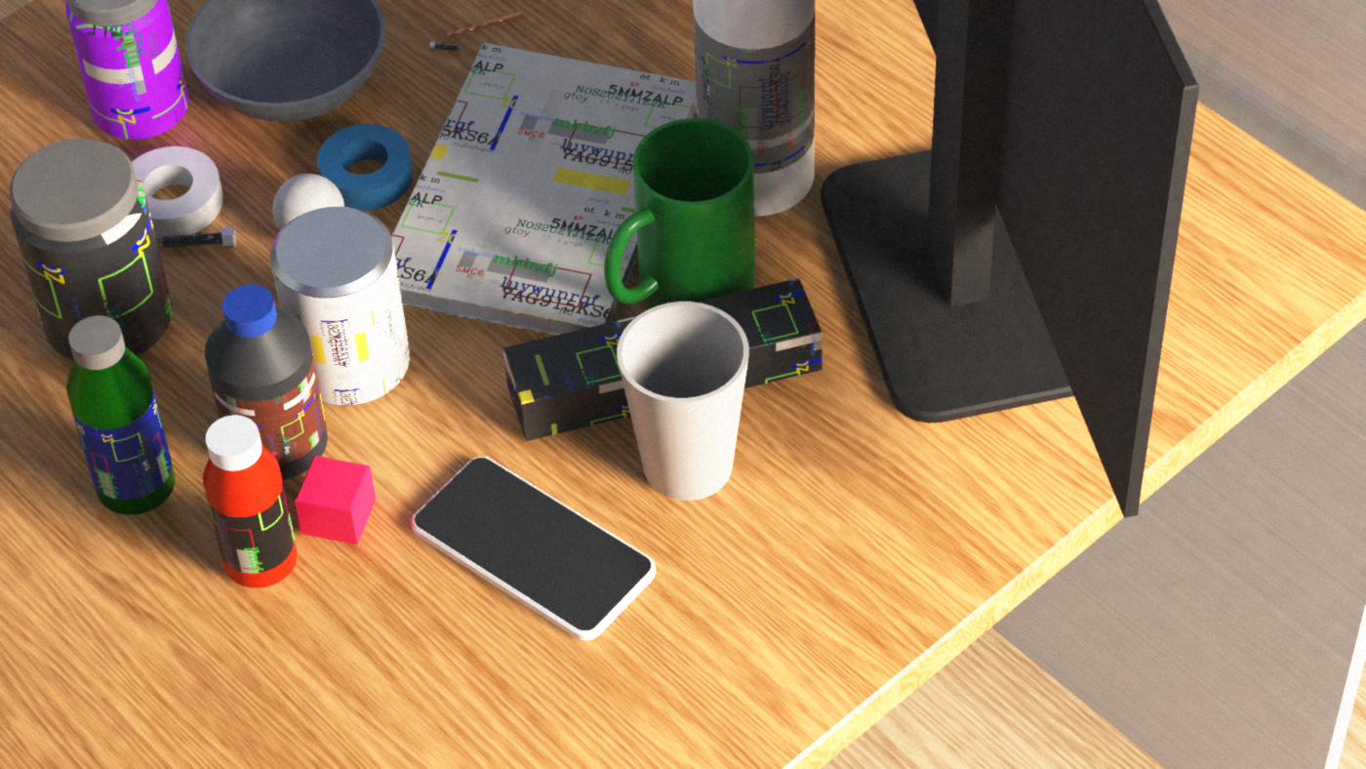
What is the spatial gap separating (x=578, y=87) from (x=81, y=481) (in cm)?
43.5

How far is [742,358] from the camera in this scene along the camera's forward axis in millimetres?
1753

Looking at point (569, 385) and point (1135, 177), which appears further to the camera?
point (569, 385)

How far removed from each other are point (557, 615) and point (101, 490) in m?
0.291

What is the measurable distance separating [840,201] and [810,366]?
13.9 cm

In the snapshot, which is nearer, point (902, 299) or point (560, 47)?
point (902, 299)

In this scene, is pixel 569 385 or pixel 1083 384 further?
pixel 569 385

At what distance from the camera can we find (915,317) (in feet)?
6.184

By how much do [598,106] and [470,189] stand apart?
0.111 metres

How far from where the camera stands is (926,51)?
2.052 meters

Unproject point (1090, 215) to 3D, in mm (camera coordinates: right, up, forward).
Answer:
(220, 92, 1624)

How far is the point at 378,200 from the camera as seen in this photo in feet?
6.450

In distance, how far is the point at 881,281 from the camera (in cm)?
190.5

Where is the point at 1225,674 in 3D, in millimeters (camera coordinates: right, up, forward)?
(444, -237, 2452)

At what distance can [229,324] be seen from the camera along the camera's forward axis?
5.736ft

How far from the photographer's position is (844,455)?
1.829m

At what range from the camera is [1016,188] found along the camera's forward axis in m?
1.774

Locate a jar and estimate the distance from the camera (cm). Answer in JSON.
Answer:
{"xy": [89, 243], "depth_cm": 180.5}
